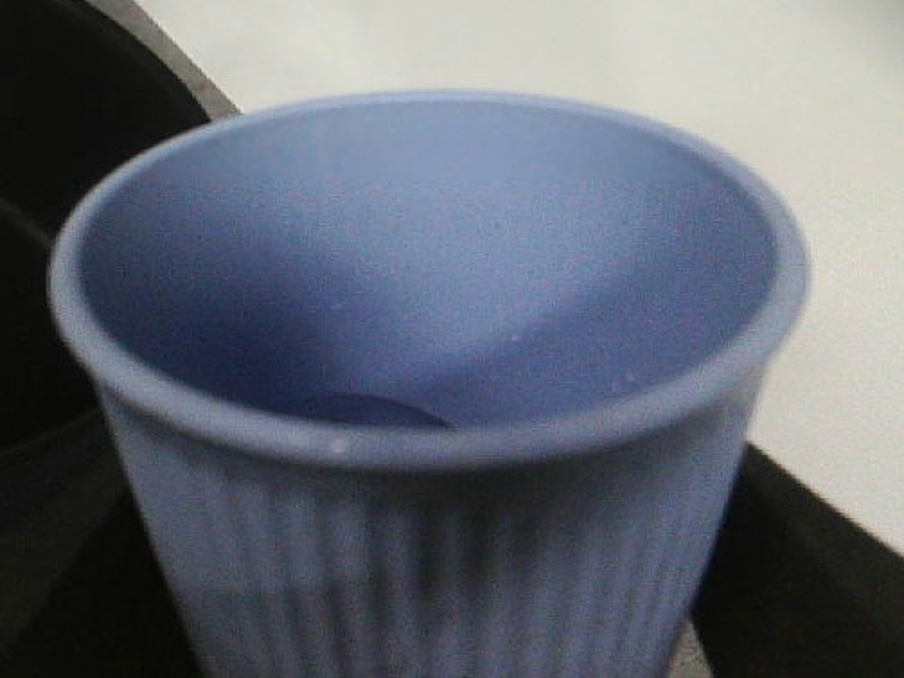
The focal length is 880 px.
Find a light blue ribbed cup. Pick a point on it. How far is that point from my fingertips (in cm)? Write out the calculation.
Where the fingertips would meet: at (443, 497), depth ≈ 11.7 cm
Light blue ribbed cup: at (529, 299), depth ≈ 13.8 cm
Ahead = object depth - fingertip depth = 13.8 - 11.7 = 2.1 cm
Right of the fingertips ≈ 1.4 cm
Down from the fingertips ≈ -2.5 cm
Straight-line distance = sqrt(ahead^2 + right^2 + down^2) = sqrt(2.1^2 + 1.4^2 + (-2.5)^2) = 3.6 cm
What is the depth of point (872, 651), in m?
0.071
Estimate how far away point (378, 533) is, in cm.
6.7
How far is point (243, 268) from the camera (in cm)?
12.0
